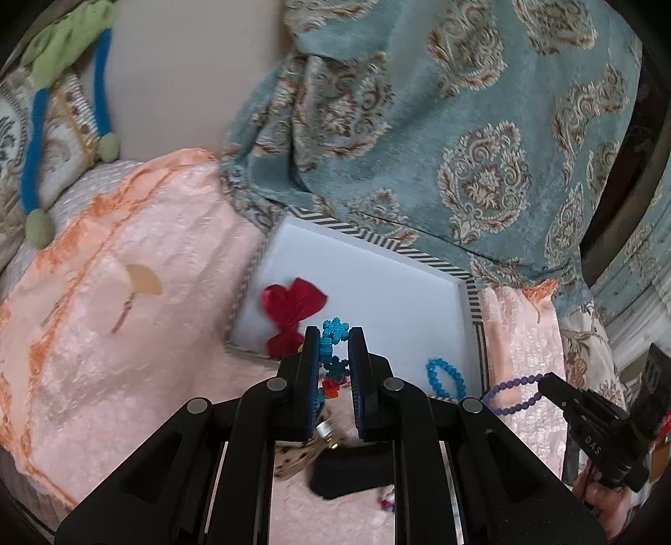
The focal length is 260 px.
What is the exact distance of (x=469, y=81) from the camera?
0.313m

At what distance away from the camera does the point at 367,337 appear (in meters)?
0.311

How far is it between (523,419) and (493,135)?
497mm

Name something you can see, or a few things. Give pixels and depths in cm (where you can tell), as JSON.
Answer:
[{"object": "blue bead bracelet", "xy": [446, 377]}, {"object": "snowflake-bead bracelet", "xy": [334, 331]}, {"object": "red bow", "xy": [294, 306], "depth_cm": 28.3}, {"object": "striped-rim tray", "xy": [472, 294], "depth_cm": 38.3}]

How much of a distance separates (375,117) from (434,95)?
108mm

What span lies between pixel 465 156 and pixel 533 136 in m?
0.167

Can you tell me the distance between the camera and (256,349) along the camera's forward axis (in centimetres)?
25.9

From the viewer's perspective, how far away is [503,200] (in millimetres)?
409

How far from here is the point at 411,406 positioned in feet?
0.210

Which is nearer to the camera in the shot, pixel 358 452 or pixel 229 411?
pixel 229 411

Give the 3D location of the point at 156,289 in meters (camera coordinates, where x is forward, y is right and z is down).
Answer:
(0.269, -0.219, 0.018)

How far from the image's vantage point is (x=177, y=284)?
0.283 metres

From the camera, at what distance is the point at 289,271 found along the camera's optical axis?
0.338 m

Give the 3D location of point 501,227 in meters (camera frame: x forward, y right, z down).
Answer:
(0.437, 0.342, -0.095)

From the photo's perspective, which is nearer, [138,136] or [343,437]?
[343,437]

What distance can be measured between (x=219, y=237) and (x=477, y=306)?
405 mm

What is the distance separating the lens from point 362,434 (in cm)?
6.3

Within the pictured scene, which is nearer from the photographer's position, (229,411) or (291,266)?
(229,411)
